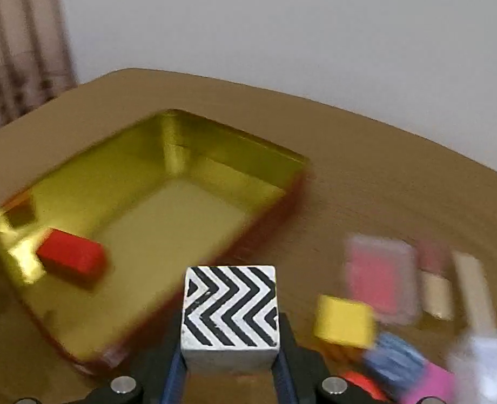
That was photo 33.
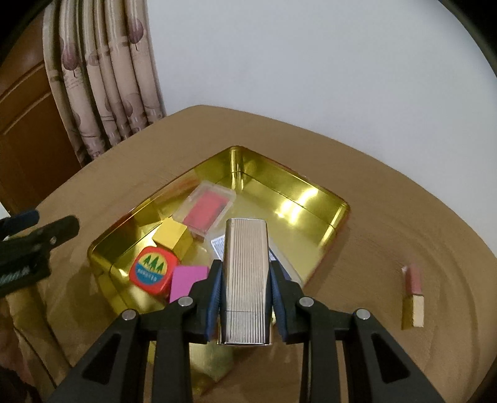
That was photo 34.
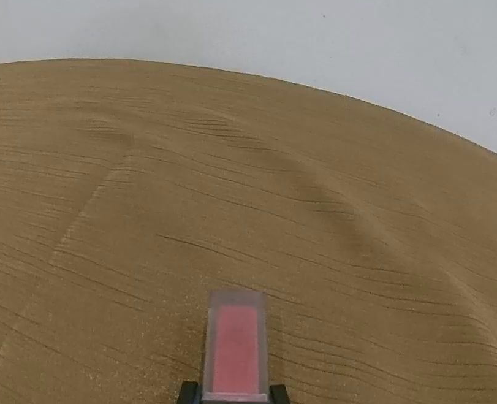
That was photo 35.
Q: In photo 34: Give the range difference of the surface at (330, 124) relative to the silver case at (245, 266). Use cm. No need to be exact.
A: ~28cm
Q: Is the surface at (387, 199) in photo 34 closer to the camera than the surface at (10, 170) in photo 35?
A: no
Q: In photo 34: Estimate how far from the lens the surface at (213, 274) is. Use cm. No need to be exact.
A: ~10cm
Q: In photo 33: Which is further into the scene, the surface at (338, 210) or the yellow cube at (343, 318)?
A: the surface at (338, 210)
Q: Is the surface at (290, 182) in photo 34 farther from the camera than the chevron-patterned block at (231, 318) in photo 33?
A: yes
